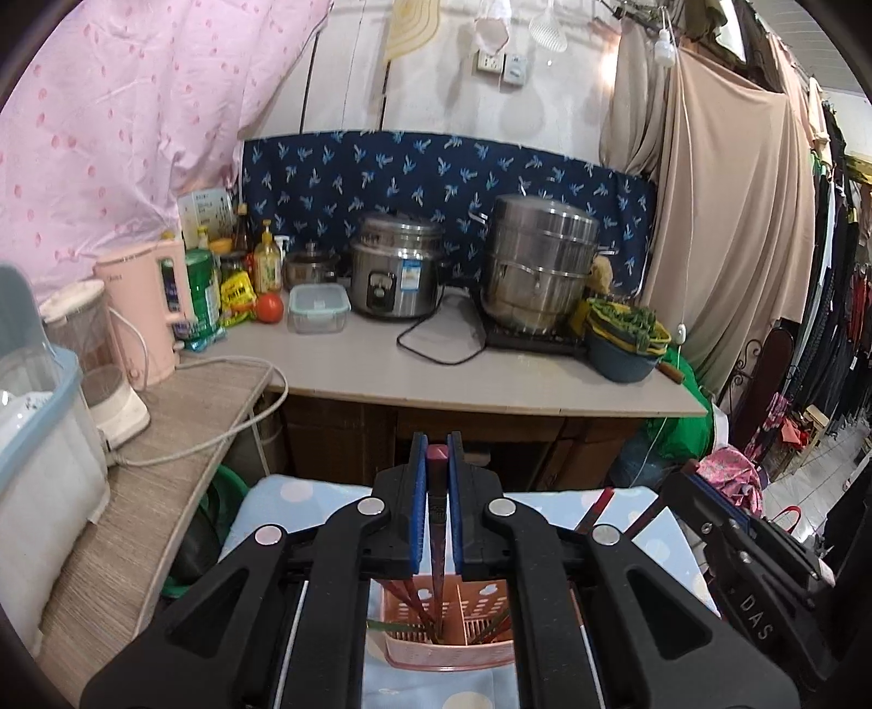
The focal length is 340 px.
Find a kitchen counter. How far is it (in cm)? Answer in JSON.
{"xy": [490, 376], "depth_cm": 70.9}
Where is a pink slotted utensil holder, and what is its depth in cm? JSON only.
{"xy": [452, 627], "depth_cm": 21.1}
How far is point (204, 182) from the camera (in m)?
0.75
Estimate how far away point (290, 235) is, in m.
1.05
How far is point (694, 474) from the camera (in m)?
0.12
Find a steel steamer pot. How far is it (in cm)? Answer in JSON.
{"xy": [542, 262], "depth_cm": 72.1}
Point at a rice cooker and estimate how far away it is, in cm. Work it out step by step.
Location: (395, 272)
Edge pixels: (389, 320), (400, 217)
Apparent size = sqrt((400 - 389)**2 + (320 - 217)**2) = 104 px
Actual size ~ 26.3 cm
Depth = focal length * actual size / apparent size = 340 * 26.3 / 104 = 86.0 cm
